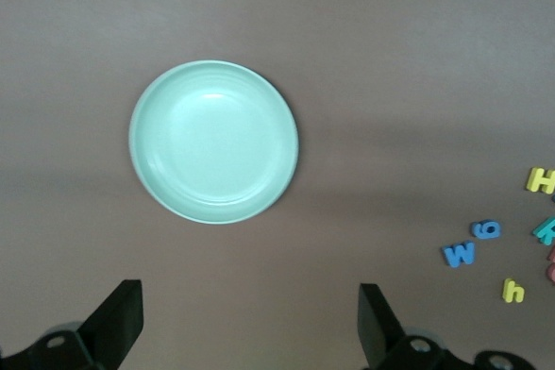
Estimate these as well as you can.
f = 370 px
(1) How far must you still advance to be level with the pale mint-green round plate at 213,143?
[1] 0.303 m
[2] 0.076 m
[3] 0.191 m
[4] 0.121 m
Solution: 1
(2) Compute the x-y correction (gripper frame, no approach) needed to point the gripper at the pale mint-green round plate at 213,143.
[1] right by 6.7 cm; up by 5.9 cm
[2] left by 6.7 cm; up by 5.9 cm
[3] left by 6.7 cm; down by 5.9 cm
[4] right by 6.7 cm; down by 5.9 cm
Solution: 2
